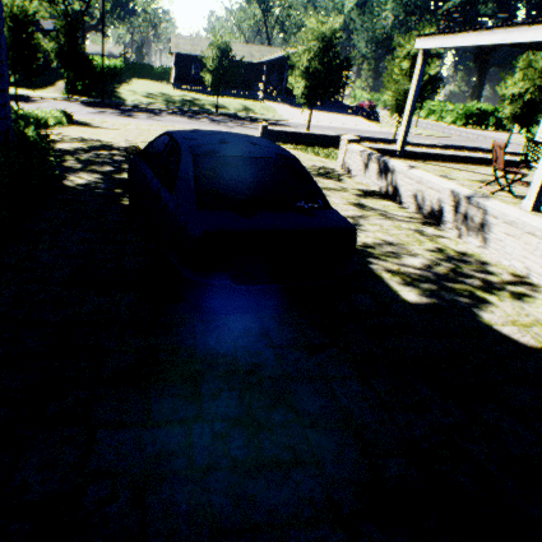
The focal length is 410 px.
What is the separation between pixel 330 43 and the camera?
23.1 meters

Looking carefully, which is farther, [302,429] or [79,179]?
[79,179]

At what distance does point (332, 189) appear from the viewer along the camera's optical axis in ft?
33.2

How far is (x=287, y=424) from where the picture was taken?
10.5 feet

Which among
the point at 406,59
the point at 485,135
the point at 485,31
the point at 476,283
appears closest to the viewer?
the point at 476,283

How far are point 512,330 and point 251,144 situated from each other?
3667 millimetres

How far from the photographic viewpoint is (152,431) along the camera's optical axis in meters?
2.90

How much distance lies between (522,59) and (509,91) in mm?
2159

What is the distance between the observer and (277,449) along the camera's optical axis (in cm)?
297

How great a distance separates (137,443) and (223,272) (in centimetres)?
149

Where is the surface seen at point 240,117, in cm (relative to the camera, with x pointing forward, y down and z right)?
(3329, -1299, -264)

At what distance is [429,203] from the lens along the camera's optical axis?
8721mm

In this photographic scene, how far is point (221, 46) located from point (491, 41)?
26300 mm

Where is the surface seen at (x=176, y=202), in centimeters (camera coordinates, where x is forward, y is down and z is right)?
(397, -70, -95)

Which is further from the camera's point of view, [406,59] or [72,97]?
[72,97]

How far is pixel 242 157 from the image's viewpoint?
4.31 metres

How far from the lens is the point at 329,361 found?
13.0ft

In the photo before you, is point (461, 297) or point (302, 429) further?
point (461, 297)

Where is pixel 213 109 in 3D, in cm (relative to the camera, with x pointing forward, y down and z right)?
(3730, -1552, -553)

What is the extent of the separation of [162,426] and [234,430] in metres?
0.51

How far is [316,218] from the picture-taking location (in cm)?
396

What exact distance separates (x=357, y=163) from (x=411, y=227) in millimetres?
4127

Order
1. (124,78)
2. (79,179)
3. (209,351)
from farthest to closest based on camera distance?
(124,78) → (79,179) → (209,351)
